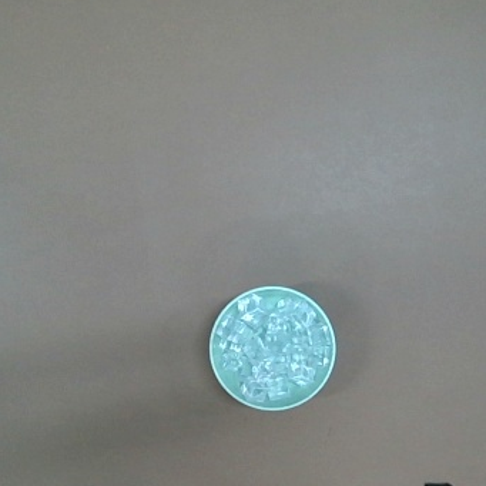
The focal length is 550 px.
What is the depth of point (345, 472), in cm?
65.7
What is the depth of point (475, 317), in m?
0.641
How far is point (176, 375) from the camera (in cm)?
64.1
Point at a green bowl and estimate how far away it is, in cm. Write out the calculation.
Pixel: (300, 391)
Edge pixels: (210, 348), (335, 348)
Size in the image = 335 - 210 = 125 px
Real size ~ 13.5 cm
Distance from the camera = focal length * real size / size in the image = 550 * 13.5 / 125 = 59.4 cm
